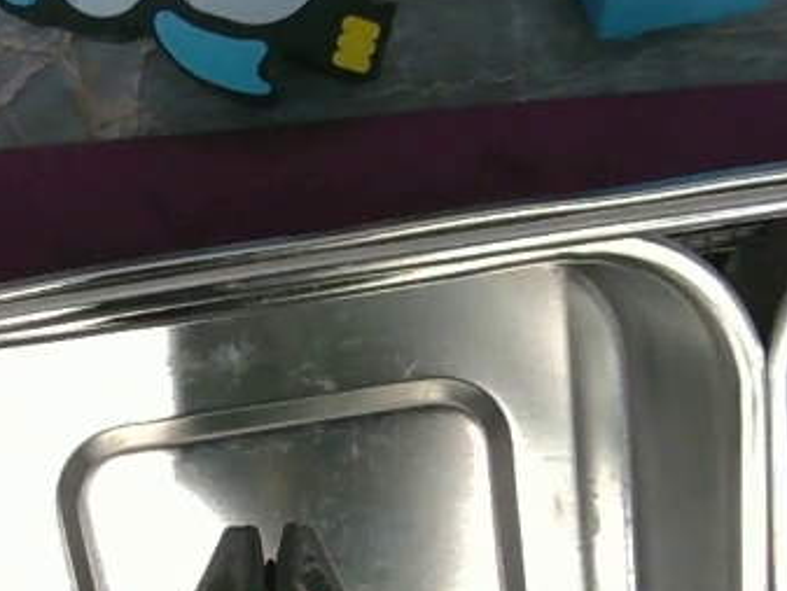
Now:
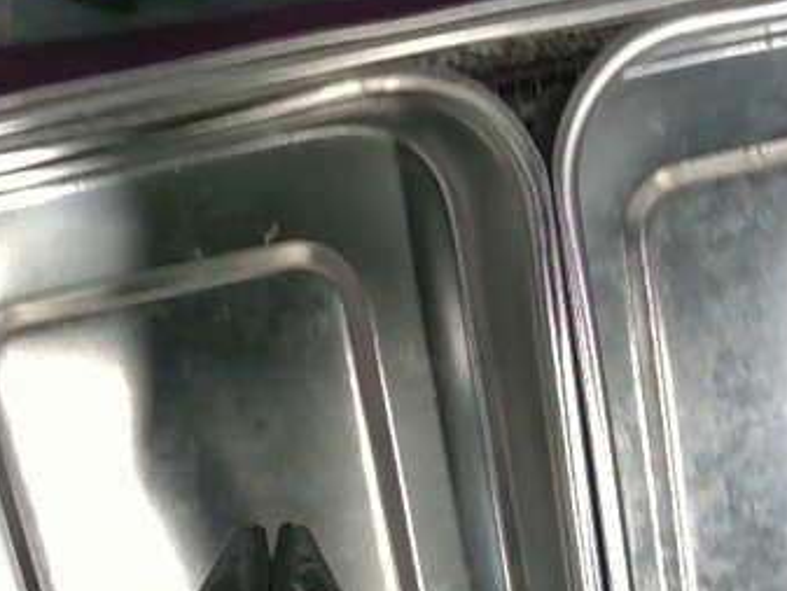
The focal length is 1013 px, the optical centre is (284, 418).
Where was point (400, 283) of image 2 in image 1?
[553, 420]
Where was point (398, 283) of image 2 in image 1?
[550, 420]
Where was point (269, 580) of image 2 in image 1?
on the gripper
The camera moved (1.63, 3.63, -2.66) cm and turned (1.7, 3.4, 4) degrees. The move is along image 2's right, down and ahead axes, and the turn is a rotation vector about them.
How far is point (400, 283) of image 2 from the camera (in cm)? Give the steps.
Match in image 1: (553, 420)
Lens distortion: small
With the camera's turn undone = (553, 420) rotated by (-1.7, -3.4, -4) degrees = (490, 433)
Parallax in y = 433 - 283 = 150 px
Pixels from centre = 433 - 418 = 15 px
Depth = (focal length · move down - pixels from centre · move ahead) / parallax = (1013 · 3.63 - 15 · (-2.66)) / 150 = (3677.19 - (-39.9)) / 150 = 3717.09 / 150 = 24.8 cm
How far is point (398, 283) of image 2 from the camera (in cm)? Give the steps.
Match in image 1: (550, 420)
Lens distortion: small
With the camera's turn undone = (550, 420) rotated by (-1.7, -3.4, -4) degrees = (487, 434)
Parallax in y = 434 - 283 = 151 px
Pixels from centre = 434 - 418 = 16 px
Depth = (focal length · move down - pixels from centre · move ahead) / parallax = (1013 · 3.63 - 16 · (-2.66)) / 151 = (3677.19 - (-42.56)) / 151 = 3719.75 / 151 = 24.6 cm
